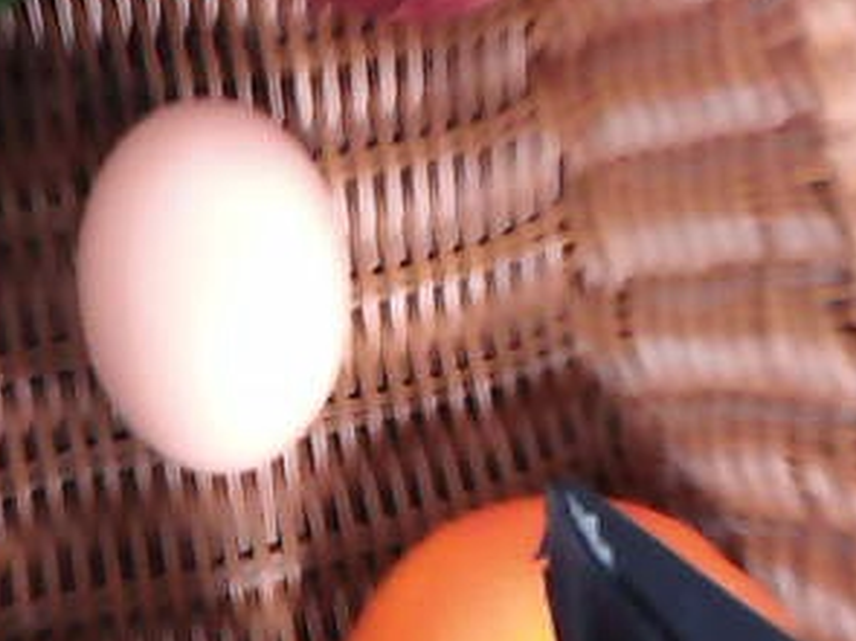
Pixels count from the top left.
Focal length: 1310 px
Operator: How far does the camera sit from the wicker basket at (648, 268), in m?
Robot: I'd say 0.237 meters.
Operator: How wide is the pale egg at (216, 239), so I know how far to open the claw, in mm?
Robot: Best guess: 43 millimeters.
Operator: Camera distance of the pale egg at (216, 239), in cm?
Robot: The camera is 20.0 centimeters from the pale egg at (216, 239).
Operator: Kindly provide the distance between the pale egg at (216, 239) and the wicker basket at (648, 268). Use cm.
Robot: Estimated: 8.5 centimeters.
